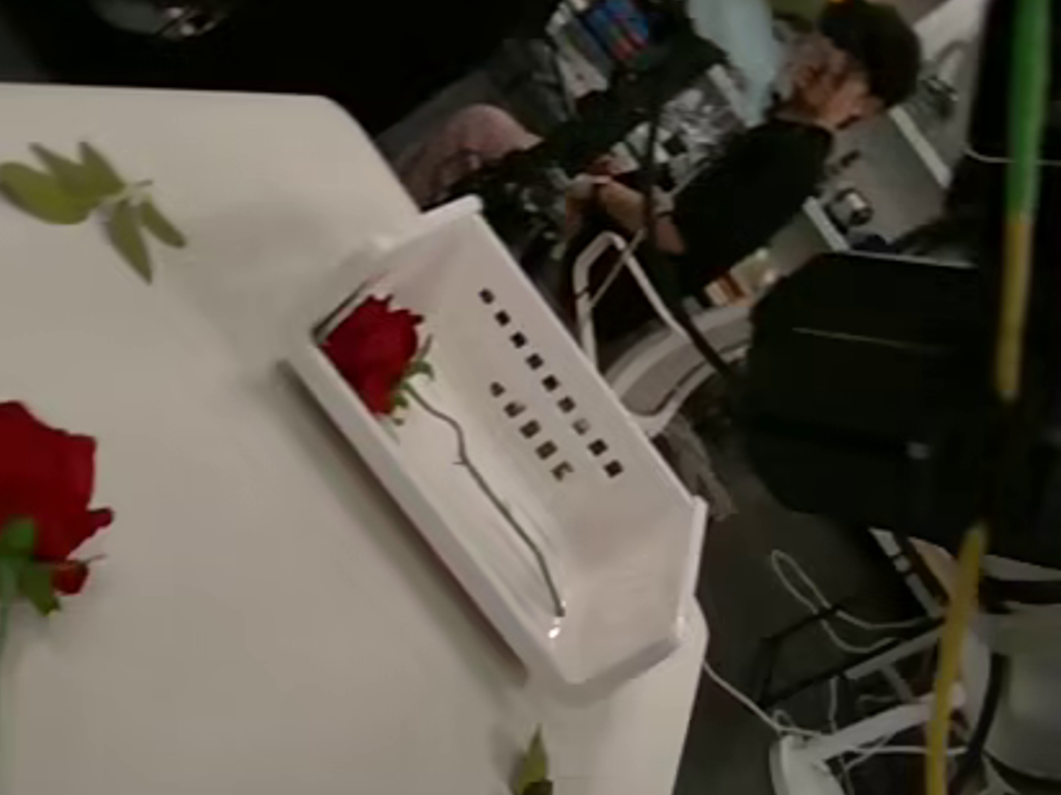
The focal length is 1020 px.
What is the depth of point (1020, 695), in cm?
43.0
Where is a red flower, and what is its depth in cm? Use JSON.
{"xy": [375, 347], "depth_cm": 75.4}
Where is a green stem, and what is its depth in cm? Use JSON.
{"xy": [3, 582], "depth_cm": 43.7}
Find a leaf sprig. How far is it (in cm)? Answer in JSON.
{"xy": [52, 192], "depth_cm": 65.4}
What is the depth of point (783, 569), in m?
4.156
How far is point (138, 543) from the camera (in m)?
0.544
